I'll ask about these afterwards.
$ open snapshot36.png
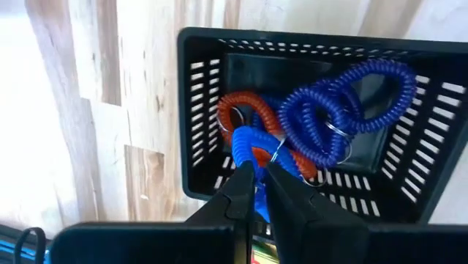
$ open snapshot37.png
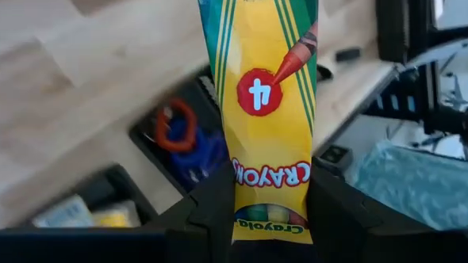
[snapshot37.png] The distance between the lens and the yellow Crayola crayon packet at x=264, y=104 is 8 centimeters.
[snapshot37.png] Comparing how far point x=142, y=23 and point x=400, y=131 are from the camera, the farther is point x=400, y=131.
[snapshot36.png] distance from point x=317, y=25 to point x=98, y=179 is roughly 26 centimeters
